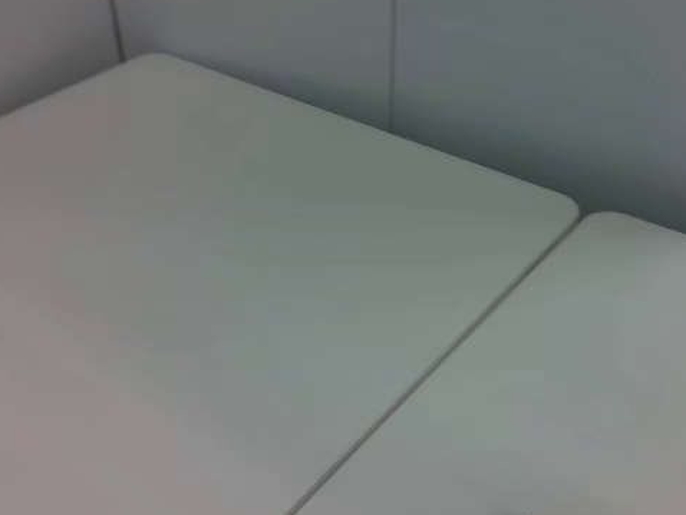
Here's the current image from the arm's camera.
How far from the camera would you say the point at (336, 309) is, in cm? Somewhere near 69.2 cm.
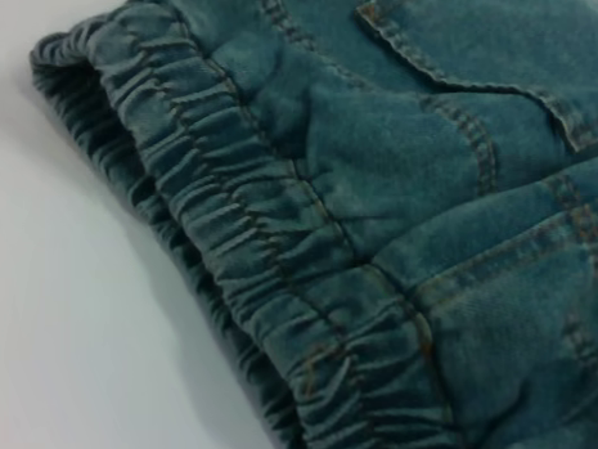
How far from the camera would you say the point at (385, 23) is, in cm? Somewhere near 32.6 cm.
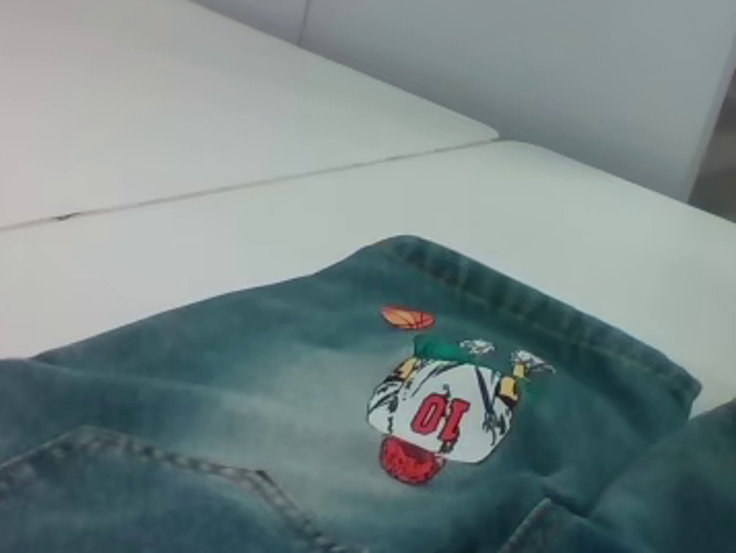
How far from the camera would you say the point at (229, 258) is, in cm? Somewhere near 62.9 cm.
